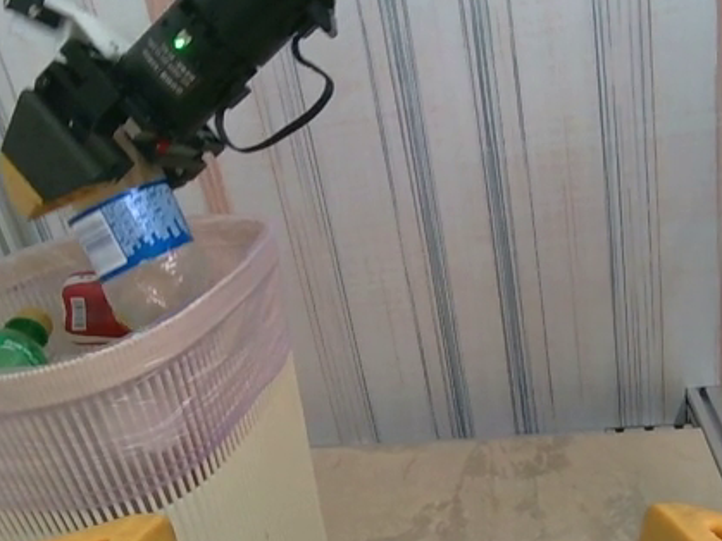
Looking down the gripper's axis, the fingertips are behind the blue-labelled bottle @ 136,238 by 283 millimeters.
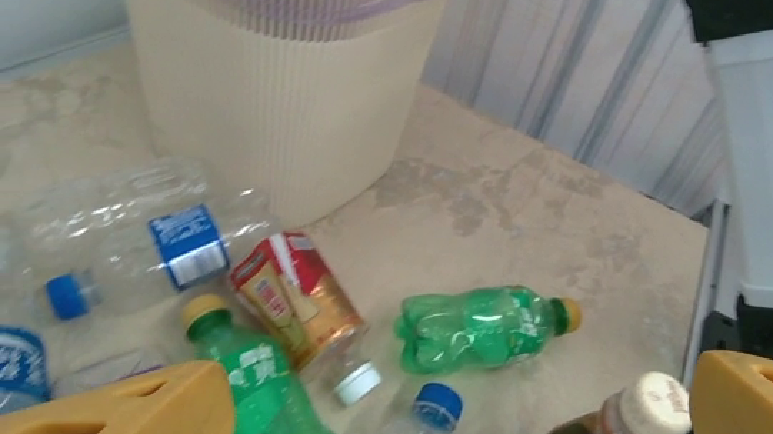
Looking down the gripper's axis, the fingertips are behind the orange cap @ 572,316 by 301 millimeters.
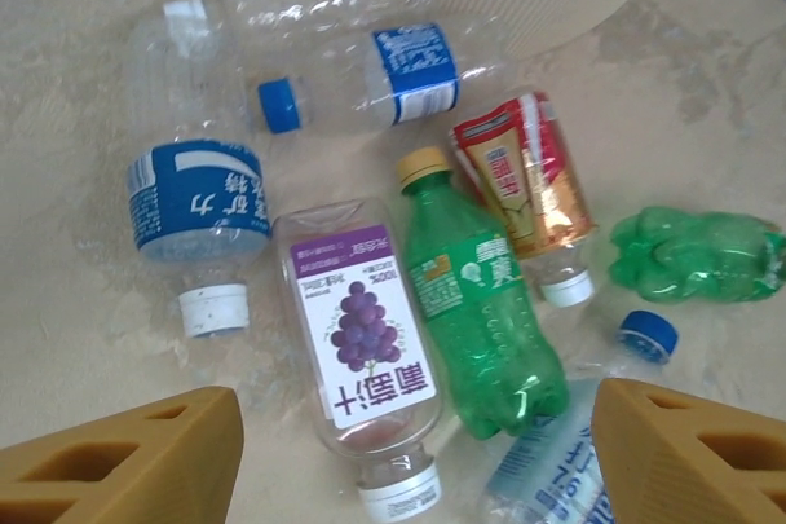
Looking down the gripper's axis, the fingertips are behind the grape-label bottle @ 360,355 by 126 millimeters.
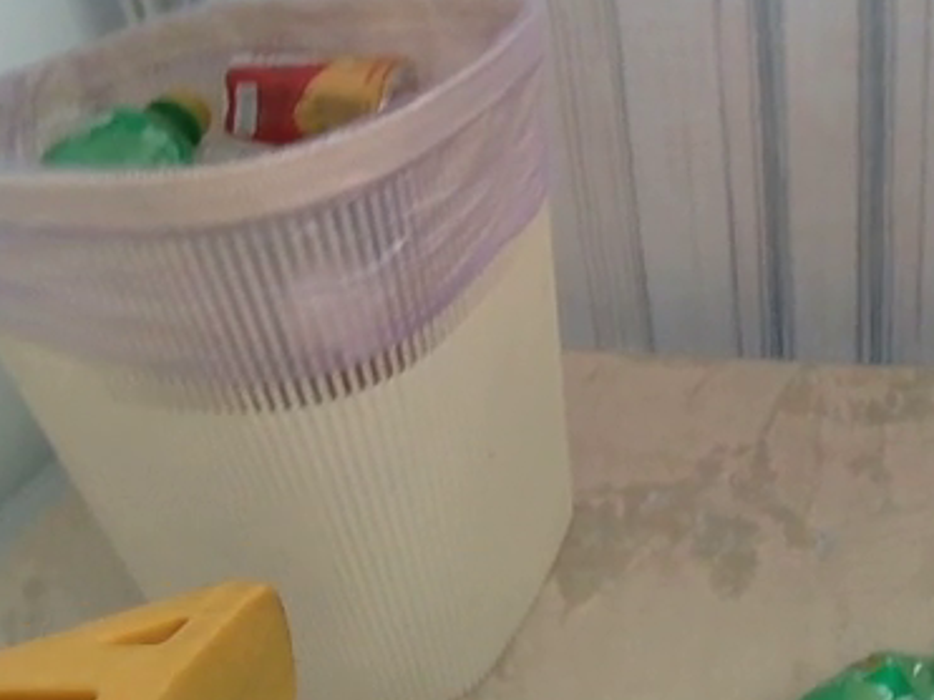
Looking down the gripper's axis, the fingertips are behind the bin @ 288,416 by 235 millimeters.
